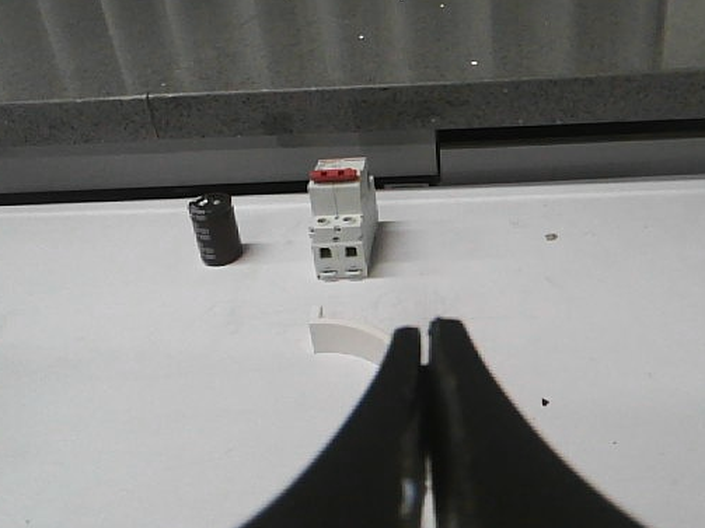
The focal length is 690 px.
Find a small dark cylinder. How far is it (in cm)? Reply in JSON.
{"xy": [212, 214], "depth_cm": 47.9}
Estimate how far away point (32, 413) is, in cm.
37.9
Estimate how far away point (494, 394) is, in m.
0.089
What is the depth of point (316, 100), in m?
0.538
